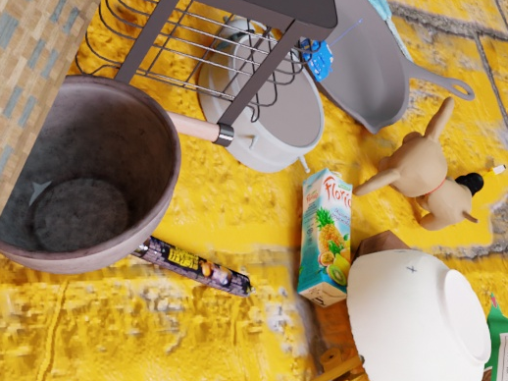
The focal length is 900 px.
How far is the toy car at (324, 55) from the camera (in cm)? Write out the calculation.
Opposite edges: (299, 46), (362, 22)
Actual size ≈ 6.5 cm
Size in pixels = √((362 - 299)² + (46 - 22)²) = 67 px
Distance = focal length · actual size / size in pixels = 900 · 6.5 / 67 = 87.3 cm
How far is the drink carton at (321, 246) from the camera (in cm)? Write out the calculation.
Opposite edges: (328, 169), (321, 307)
Actual size ≈ 12.4 cm
Size in pixels = √((328 - 321)² + (307 - 169)²) = 138 px
Distance = focal length · actual size / size in pixels = 900 · 12.4 / 138 = 80.9 cm
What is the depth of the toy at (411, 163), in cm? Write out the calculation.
Opposite edges: (451, 97), (355, 195)
Actual size ≈ 14.1 cm
Size in pixels = √((451 - 355)² + (195 - 97)²) = 137 px
Distance = focal length · actual size / size in pixels = 900 · 14.1 / 137 = 92.6 cm
